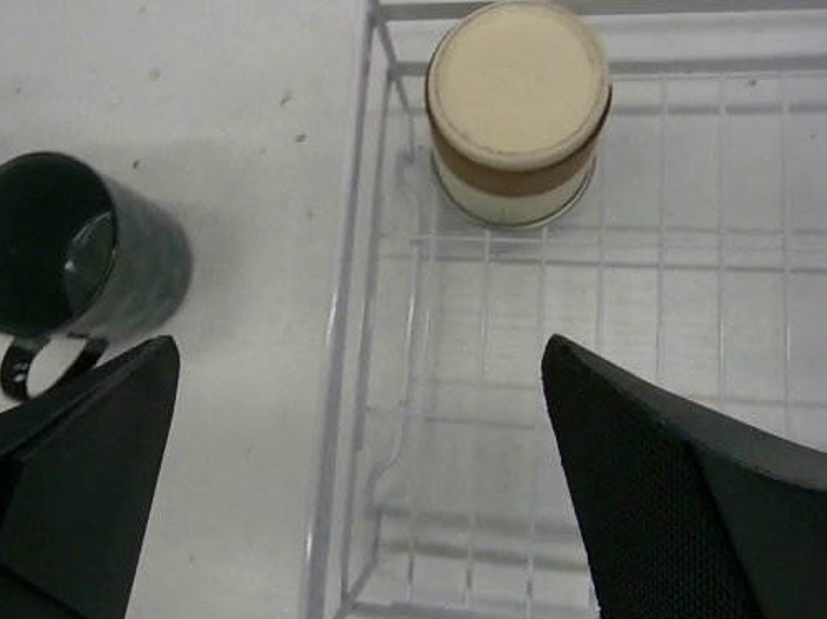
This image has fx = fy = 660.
Would a robot that picked up the smooth round beige-brown cup seen at (x=517, y=75) and carried it to the black cup seen at (x=62, y=253) need to move it farther from the camera or closer to the camera?
farther

Which side of the image would the smooth round beige-brown cup seen at (x=517, y=75) move toward on its way to the black cup seen at (x=62, y=253), the left or the right?
left

Can you tell me if the smooth round beige-brown cup seen at (x=517, y=75) is too wide for a gripper that opens to 100 millimetres?
no

In this photo, which way must the black cup seen at (x=62, y=253) travel vertically to reach the smooth round beige-brown cup seen at (x=517, y=75): up or down?
up

